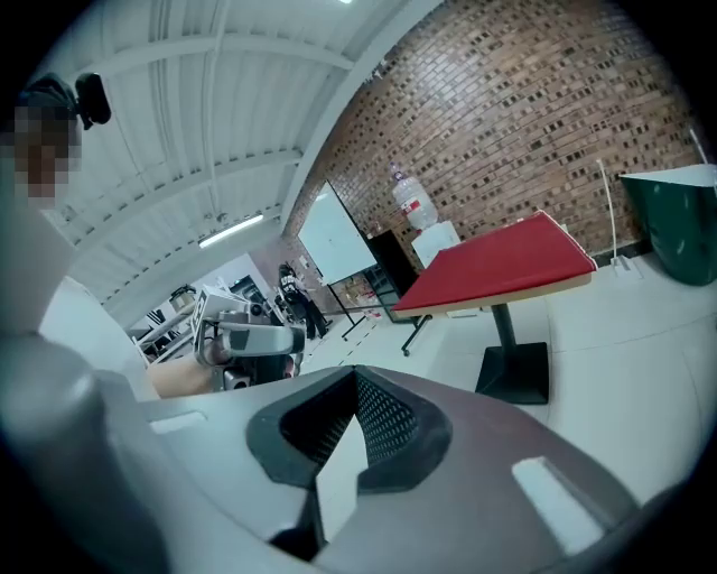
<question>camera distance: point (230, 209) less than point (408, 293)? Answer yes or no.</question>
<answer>no</answer>
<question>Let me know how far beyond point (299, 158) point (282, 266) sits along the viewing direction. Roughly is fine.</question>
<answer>3 feet</answer>
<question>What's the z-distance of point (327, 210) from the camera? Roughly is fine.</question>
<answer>5 feet</answer>
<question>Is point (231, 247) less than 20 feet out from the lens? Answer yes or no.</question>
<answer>yes</answer>
